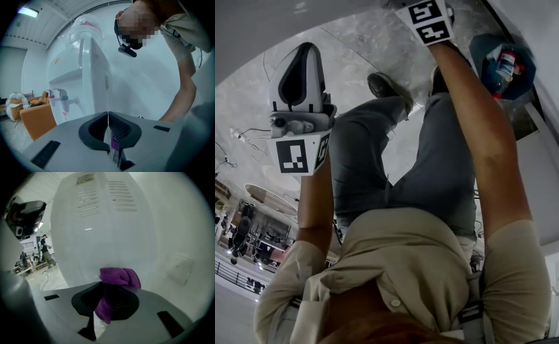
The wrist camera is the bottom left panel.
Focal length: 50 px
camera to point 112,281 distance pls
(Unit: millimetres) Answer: The depth is 91 mm.
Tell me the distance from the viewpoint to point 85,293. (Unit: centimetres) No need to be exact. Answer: About 6 cm from the camera.
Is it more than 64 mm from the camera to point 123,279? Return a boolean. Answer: True
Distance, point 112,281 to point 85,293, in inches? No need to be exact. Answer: About 2 in.
